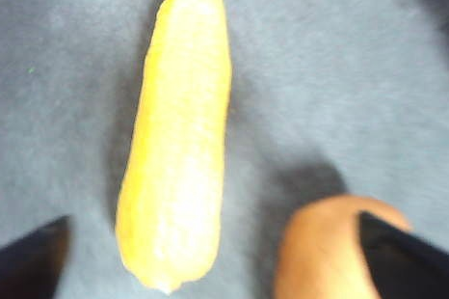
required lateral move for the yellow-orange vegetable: left
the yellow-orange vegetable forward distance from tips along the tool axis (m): 0.05
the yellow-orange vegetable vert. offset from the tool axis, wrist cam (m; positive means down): -0.01
